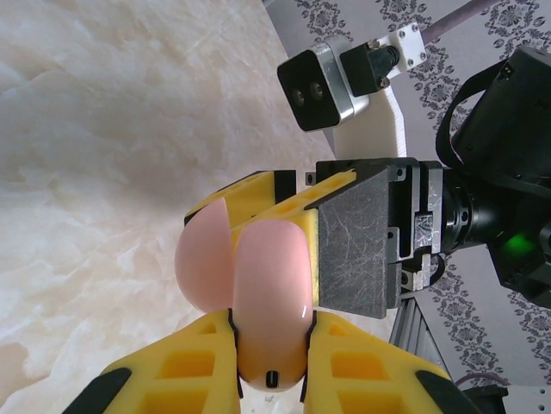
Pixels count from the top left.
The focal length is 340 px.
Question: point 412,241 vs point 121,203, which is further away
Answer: point 121,203

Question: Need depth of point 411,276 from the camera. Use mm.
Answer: 155

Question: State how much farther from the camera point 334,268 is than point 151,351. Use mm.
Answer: 50

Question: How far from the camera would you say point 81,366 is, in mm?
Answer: 189

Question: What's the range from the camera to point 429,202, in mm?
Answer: 147

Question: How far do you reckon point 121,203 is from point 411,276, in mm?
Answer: 200

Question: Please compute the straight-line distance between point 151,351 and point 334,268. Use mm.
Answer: 69

